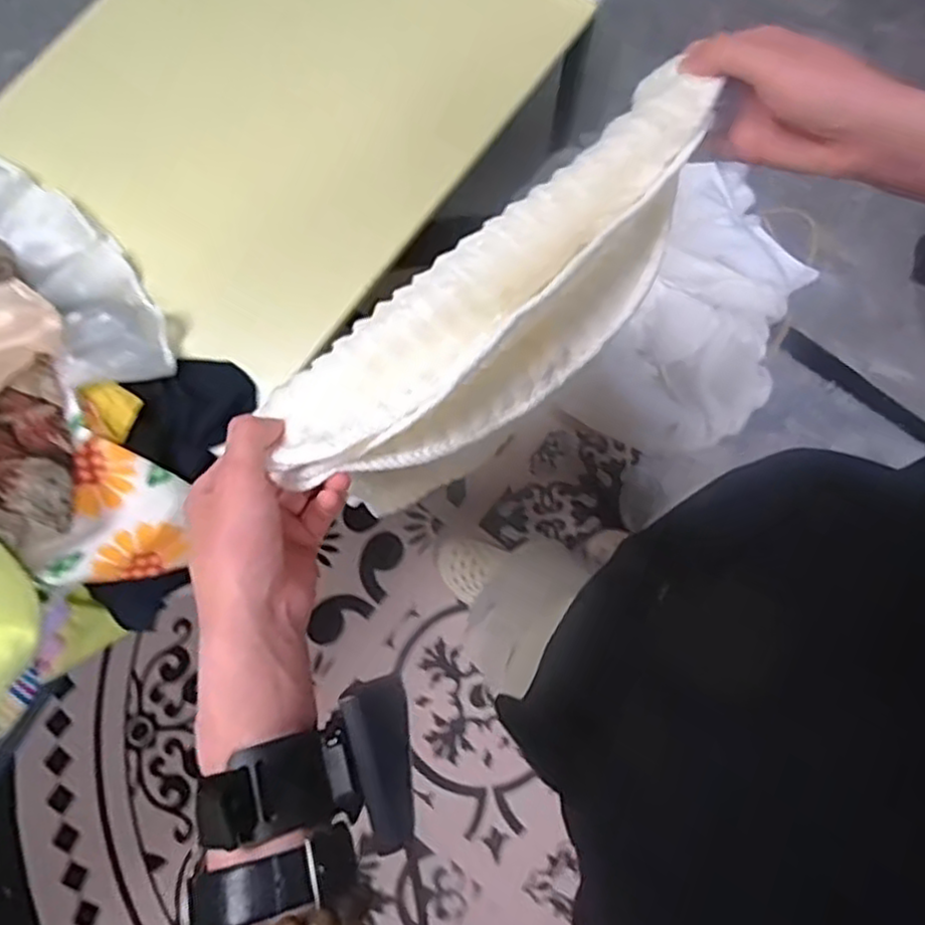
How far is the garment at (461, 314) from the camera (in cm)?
42.8
